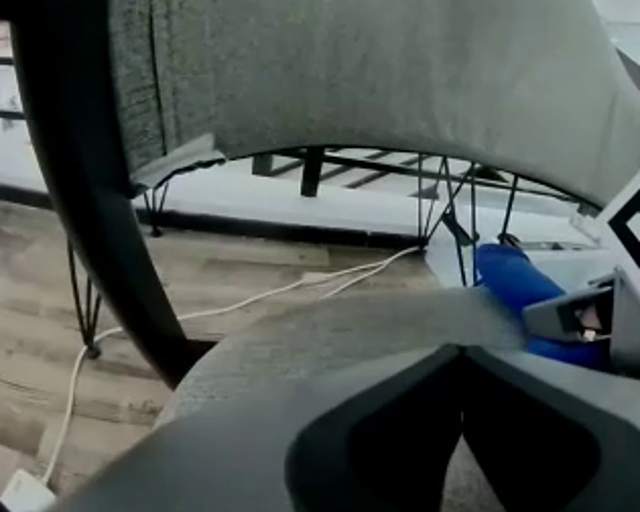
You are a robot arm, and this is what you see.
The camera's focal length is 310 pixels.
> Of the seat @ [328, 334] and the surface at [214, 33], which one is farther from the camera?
The seat @ [328, 334] is more distant.
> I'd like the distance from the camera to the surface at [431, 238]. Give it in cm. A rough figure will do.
That's 101 cm.
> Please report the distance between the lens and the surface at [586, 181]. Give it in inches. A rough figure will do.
Depth: 9 in.
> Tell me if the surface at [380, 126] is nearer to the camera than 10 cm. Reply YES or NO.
NO
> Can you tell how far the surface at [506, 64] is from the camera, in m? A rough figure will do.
Maybe 0.22 m.
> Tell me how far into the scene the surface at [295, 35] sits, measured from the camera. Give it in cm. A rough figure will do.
I'd estimate 17 cm.
